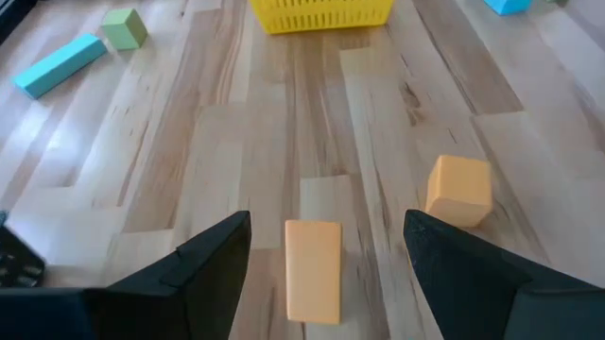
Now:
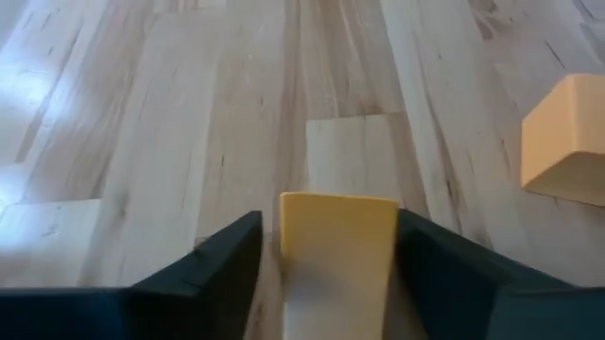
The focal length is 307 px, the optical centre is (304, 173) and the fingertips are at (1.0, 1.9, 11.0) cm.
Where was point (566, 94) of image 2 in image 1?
[438, 167]
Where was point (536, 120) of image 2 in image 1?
[432, 178]
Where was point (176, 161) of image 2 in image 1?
[220, 204]
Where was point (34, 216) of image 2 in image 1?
[130, 241]
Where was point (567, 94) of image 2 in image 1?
[438, 167]
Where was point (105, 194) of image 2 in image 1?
[176, 225]
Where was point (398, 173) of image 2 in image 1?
[355, 210]
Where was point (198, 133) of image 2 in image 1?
[232, 185]
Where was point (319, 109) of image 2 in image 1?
[307, 171]
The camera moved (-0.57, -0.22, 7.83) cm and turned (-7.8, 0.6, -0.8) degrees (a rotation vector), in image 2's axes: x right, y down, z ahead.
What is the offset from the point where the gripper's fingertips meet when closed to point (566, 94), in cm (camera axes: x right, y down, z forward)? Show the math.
Match in image 1: (438, 167)
Lens distortion: small
With the camera's turn undone = (438, 167) rotated by (7.8, -0.6, 0.8) degrees = (436, 127)
Disparity in x = 436 - 566 = -130 px
Pixels from centre = 436 - 304 = 132 px
Depth = (focal length × move right - pixels from centre × move ahead) / disparity = (307 × (-0.57) - 132 × 7.83) / (-130) = (-174.99 - 1033.56) / (-130) = -1208.55 / (-130) = 9.3 cm
Right of the camera = (x - centre x) × depth / focal length = (566 - 304) × 9.3 / 307 = 7.9 cm
Down from the camera = (y - centre y) × depth / focal length = (94 - 173) × 9.3 / 307 = -2.4 cm
Offset = (right, down, depth) - fingertips = (7.9, -2.4, 9.3) - (1.0, 1.9, 11.0) = (6.9, -4.3, -1.7) cm
Would the fingertips close on that exact spot? no
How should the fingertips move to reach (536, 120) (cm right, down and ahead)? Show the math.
Match in image 1: (432, 178)
Lens distortion: small
With the camera's turn undone = (432, 178) rotated by (7.8, -0.6, 0.8) degrees = (429, 138)
Disparity in x = 429 - 536 = -107 px
Pixels from centre = 429 - 304 = 125 px
Depth = (focal length × move right - pixels from centre × move ahead) / disparity = (307 × (-0.57) - 125 × 7.83) / (-107) = (-174.99 - 978.75) / (-107) = -1153.74 / (-107) = 10.8 cm
Right of the camera = (x - centre x) × depth / focal length = (536 - 304) × 10.8 / 307 = 8.2 cm
Down from the camera = (y - centre y) × depth / focal length = (120 - 173) × 10.8 / 307 = -1.9 cm
Offset = (right, down, depth) - fingertips = (8.2, -1.9, 10.8) - (1.0, 1.9, 11.0) = (7.2, -3.8, -0.2) cm
Would the fingertips close on that exact spot? no
